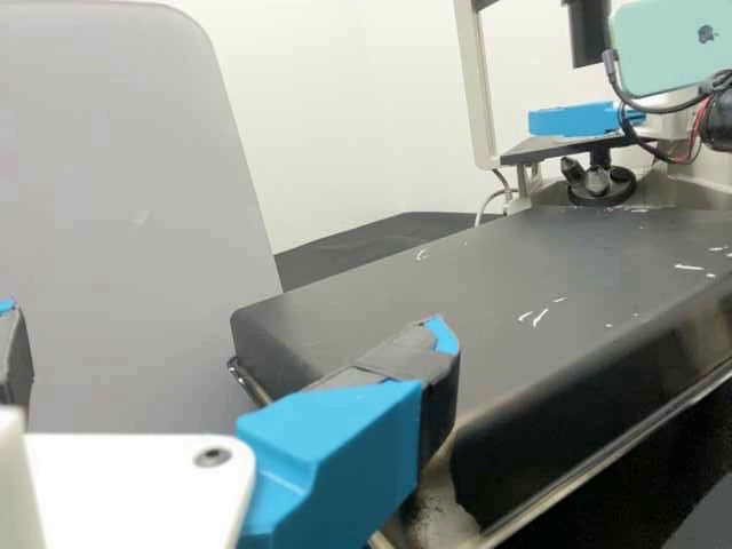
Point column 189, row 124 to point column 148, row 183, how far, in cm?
6.4 centimetres.
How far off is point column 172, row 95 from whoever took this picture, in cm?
44.0 centimetres.
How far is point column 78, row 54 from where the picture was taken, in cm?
39.9 centimetres.
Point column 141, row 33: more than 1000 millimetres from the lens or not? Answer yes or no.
No.
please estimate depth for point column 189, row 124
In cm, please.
44.9 centimetres.
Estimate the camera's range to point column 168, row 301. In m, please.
0.447 metres.
